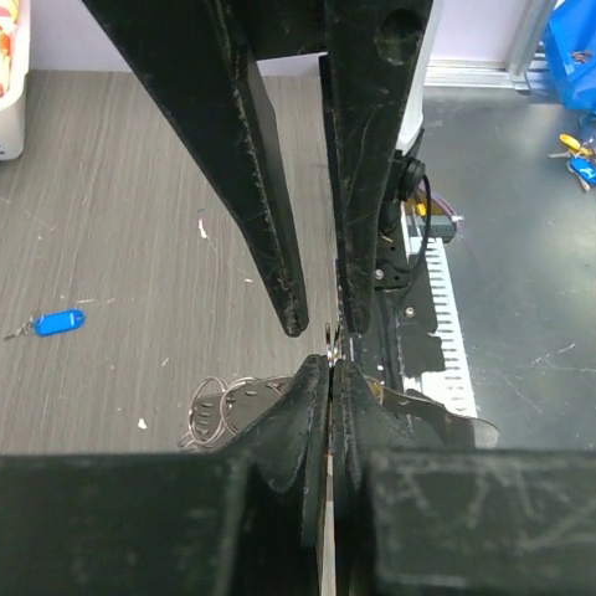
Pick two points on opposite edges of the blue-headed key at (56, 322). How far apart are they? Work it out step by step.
Actual span ≈ 5.3 cm
Edge pixels: (32, 328), (85, 316)
Span in the image = √((85 - 32)² + (328 - 316)²) = 54 px
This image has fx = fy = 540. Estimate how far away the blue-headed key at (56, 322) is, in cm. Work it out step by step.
Depth = focal length × actual span / span in the image = 540 × 5.3 / 54 = 53.0 cm
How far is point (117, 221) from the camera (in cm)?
61.9
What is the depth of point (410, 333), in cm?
56.9
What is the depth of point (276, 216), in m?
0.120
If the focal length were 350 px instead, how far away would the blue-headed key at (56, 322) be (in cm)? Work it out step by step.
Depth = focal length × actual span / span in the image = 350 × 5.3 / 54 = 34.4 cm
